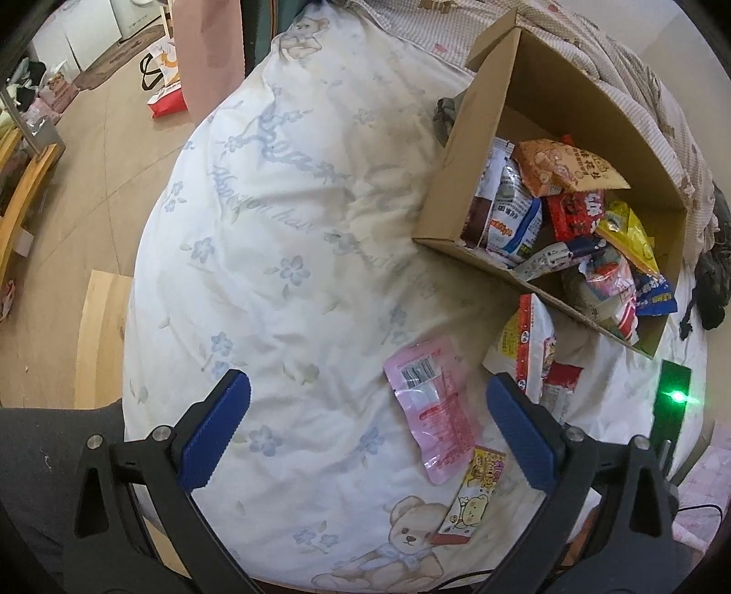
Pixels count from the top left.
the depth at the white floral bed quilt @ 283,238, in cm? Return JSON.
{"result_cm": 20.2}
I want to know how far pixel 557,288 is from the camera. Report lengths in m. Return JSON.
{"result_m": 0.242}
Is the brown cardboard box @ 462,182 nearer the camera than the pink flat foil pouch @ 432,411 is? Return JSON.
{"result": true}
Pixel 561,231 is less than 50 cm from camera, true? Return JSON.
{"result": true}
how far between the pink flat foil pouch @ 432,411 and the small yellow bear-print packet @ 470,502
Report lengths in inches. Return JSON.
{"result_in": 3.6}
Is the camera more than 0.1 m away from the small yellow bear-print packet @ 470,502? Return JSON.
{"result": true}
